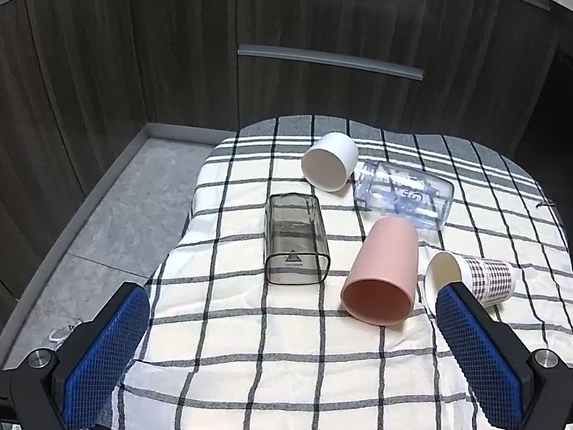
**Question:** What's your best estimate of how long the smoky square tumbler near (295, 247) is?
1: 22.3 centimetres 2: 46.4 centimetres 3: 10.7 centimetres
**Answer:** 3

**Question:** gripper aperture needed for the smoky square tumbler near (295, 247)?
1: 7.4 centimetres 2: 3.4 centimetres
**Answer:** 1

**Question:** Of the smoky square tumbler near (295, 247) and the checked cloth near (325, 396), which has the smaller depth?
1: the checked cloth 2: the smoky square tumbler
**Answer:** 1

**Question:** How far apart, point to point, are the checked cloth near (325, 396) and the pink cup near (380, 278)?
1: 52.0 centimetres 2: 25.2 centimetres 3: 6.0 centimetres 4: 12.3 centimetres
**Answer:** 4

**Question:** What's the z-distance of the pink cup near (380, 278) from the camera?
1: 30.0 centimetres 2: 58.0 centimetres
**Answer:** 1

